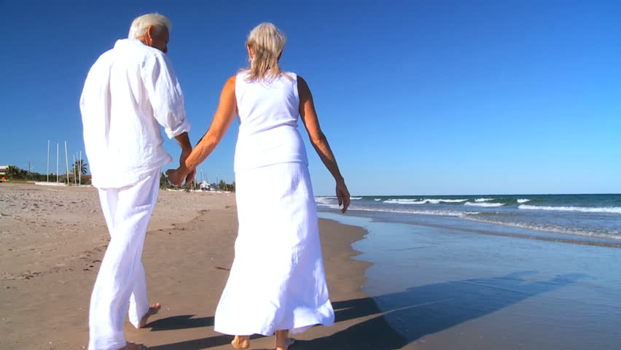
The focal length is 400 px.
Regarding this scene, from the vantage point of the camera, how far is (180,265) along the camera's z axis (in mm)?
4852

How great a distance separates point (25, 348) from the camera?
2.33m

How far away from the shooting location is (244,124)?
7.82 feet

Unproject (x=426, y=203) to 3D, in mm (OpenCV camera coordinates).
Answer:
(11529, 2855, 40000)

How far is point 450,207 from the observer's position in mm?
29375

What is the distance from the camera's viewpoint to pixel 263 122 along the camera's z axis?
2.34m

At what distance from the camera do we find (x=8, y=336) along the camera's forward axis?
2.50 meters

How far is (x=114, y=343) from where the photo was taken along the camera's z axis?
2156 millimetres

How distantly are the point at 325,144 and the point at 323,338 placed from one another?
1283 millimetres

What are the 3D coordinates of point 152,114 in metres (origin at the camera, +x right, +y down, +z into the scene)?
(-0.93, -0.36, 2.38)

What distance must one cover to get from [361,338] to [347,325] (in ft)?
0.88

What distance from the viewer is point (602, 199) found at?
45062 mm

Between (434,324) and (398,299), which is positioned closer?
(434,324)

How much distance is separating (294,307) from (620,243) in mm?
8307

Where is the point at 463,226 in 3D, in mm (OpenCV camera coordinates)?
(4591, 1538, 12070)

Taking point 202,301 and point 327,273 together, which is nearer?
point 202,301

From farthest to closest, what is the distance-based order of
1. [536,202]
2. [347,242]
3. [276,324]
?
1. [536,202]
2. [347,242]
3. [276,324]

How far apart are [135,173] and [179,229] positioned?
645 cm

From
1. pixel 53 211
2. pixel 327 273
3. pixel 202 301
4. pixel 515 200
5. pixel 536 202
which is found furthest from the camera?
pixel 515 200

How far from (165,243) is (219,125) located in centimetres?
438

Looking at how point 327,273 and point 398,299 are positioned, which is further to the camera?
point 327,273

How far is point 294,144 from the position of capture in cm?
235

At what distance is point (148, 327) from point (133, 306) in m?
0.25
